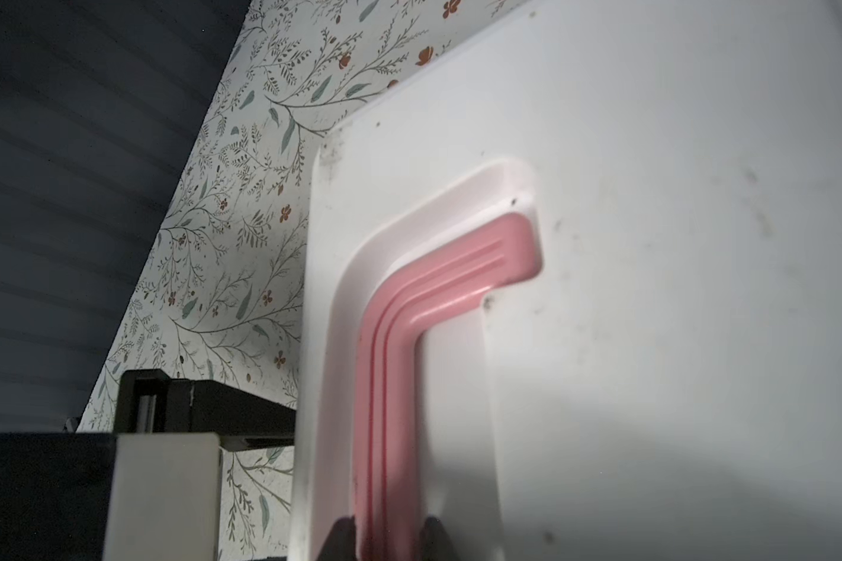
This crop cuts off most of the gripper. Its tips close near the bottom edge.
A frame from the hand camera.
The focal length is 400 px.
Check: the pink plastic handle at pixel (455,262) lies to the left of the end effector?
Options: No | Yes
No
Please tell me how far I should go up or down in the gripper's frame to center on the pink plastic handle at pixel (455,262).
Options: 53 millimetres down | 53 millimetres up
53 millimetres up
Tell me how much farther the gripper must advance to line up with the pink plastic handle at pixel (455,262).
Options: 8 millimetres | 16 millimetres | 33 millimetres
33 millimetres
